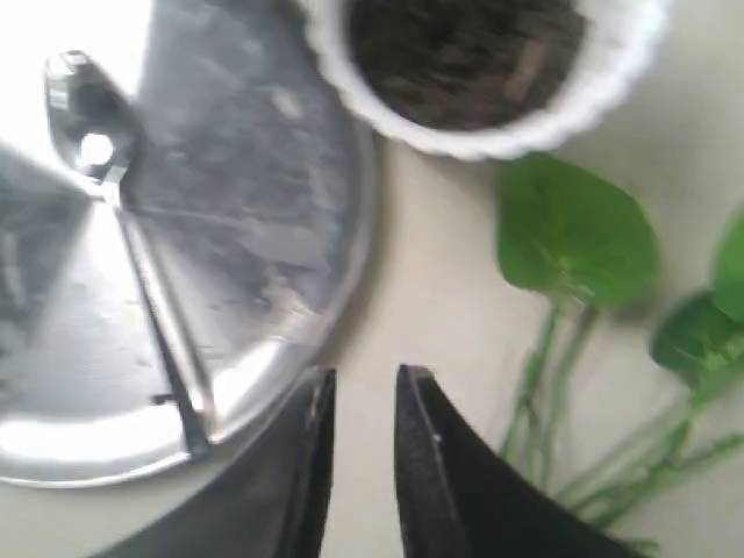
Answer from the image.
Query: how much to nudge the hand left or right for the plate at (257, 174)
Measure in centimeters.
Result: Just about 5.3 centimeters left.
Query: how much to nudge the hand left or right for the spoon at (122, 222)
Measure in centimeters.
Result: Just about 11.8 centimeters left.
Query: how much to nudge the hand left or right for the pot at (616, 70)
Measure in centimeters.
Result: Just about 8.9 centimeters right.
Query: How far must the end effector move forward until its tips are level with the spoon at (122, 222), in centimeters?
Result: Estimated 16.6 centimeters.
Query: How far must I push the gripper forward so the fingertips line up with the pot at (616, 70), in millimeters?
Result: Something like 112 millimeters.
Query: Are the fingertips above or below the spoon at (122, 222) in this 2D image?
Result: The fingertips appear below the spoon at (122, 222) in the 2D image.
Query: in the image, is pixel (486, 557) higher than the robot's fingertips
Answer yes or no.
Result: No.
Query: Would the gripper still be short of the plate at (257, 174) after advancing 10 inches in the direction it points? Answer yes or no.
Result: no
